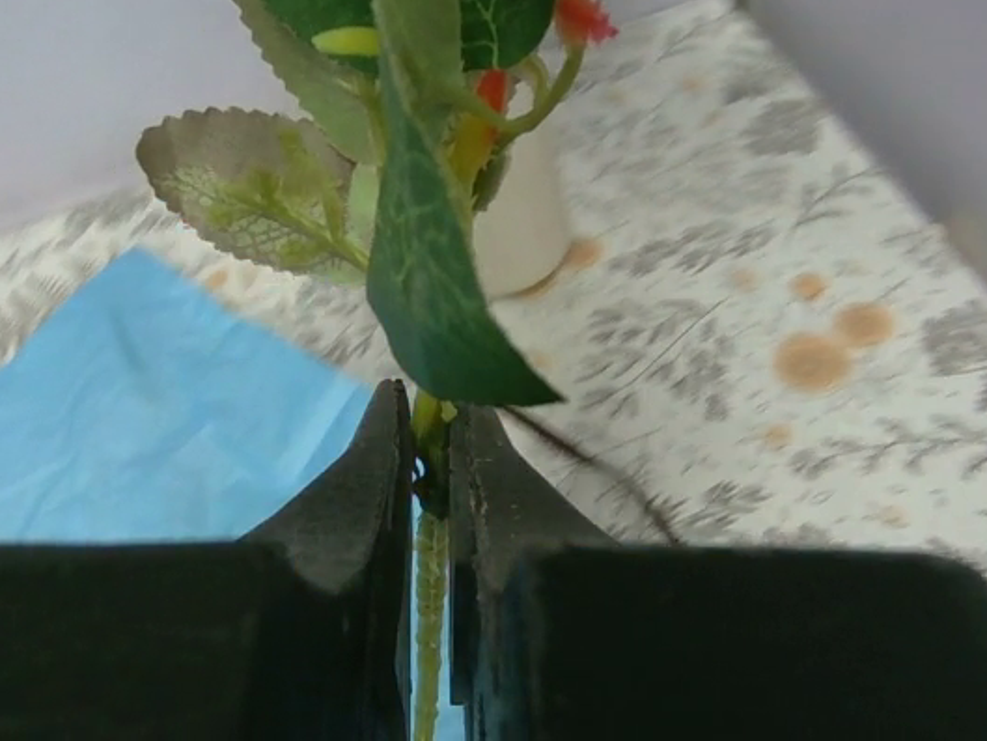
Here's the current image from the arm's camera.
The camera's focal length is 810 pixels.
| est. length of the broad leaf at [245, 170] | 3.3 centimeters. |
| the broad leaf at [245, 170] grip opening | 2.3 centimeters. |
